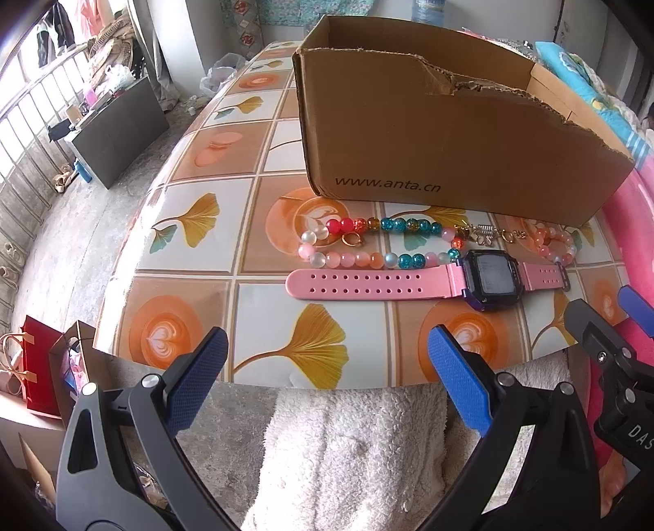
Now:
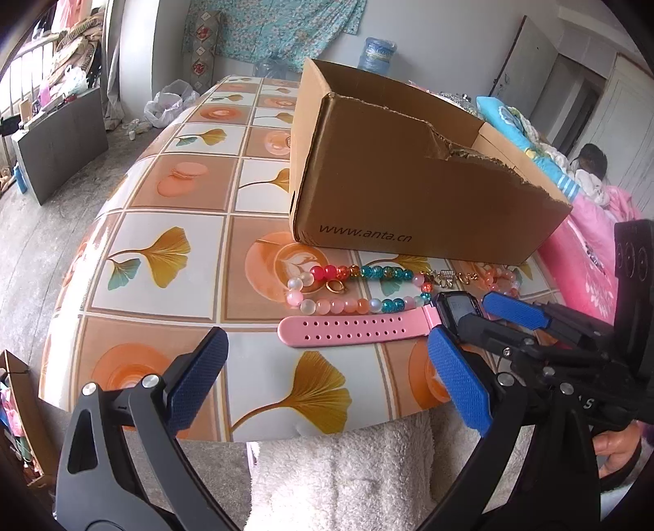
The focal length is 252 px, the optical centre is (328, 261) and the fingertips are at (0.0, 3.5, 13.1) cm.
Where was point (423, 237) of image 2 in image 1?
[454, 187]
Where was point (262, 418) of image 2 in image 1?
[261, 364]
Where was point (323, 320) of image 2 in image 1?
[332, 274]
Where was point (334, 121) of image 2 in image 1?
[311, 73]
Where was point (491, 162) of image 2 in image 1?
[515, 94]
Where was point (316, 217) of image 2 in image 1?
[327, 170]
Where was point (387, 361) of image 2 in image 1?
[395, 322]
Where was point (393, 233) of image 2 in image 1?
[417, 182]
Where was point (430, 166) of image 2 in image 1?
[437, 105]
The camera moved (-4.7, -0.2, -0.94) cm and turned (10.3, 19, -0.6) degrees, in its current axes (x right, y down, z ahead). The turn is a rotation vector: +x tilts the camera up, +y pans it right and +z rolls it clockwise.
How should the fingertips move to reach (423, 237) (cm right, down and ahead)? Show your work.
In image 1: (454, 187)
Lens distortion: too large to triangulate
Depth by eye ~ 20.5 cm
Right of the camera ~ 8.2 cm
Down from the camera ~ -2.0 cm
Offset = (right, down, depth) - fingertips = (8.2, -2.0, 20.5) - (0.0, 3.5, 13.1) = (8.2, -5.5, 7.4) cm
Between the fingers? no
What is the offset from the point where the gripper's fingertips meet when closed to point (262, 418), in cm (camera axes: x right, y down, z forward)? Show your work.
In image 1: (261, 364)
Lens distortion: large, but it mostly cancels out here
Without the rotation = (261, 364) rotated by (-10.3, -19, 0.6) degrees = (142, 446)
Disparity in x = 142 - 262 = -120 px
Pixels from centre = 142 - 328 = -186 px
Depth = (focal length * move right - pixels from centre * move ahead) / disparity = (252 * (-4.7) - (-186) * (-0.94)) / (-120) = (-1184.4 - 174.84) / (-120) = -1359.24 / (-120) = 11.3 cm
Right of the camera ~ -3.6 cm
Down from the camera ~ 8.5 cm
Offset = (right, down, depth) - fingertips = (-3.6, 8.5, 11.3) - (0.0, 3.5, 13.1) = (-3.6, 5.0, -1.8) cm
Between the fingers? no
